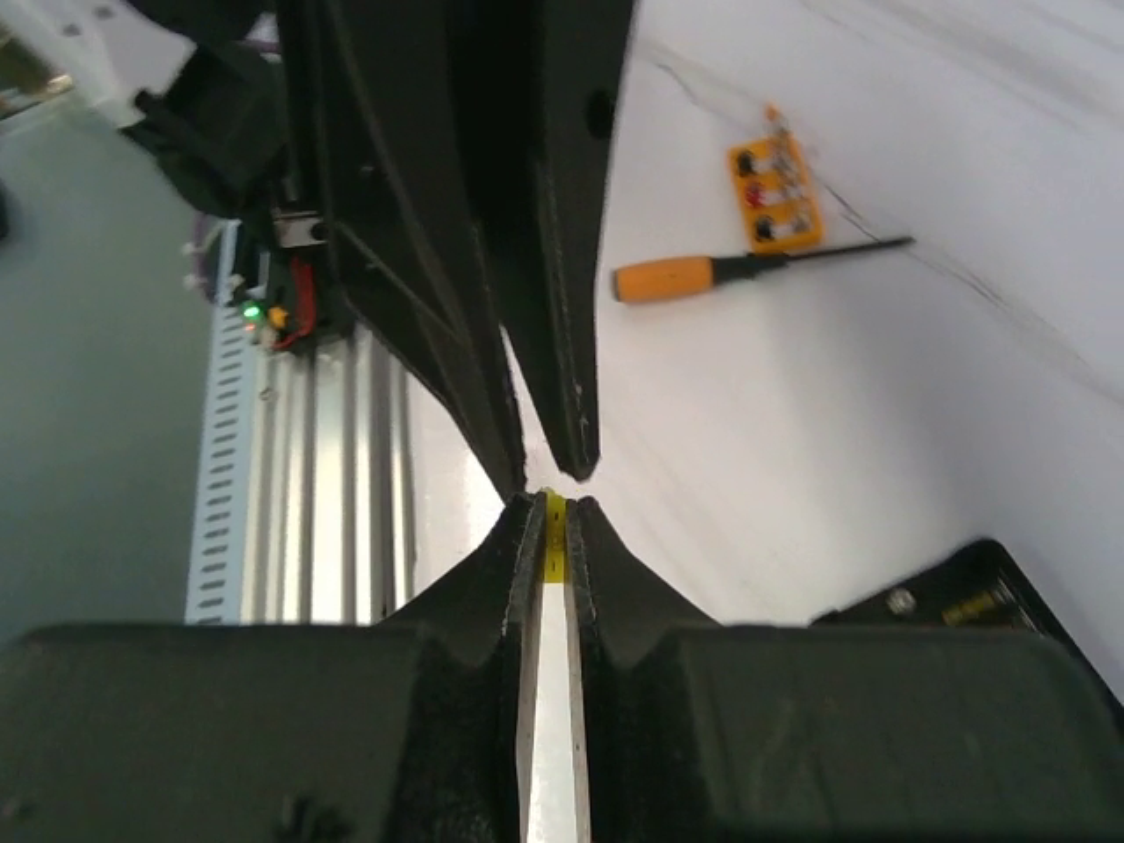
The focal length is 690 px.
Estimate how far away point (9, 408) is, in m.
0.560
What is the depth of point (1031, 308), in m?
0.335
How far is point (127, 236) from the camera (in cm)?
59.7
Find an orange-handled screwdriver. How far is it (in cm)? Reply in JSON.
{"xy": [677, 276], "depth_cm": 38.2}
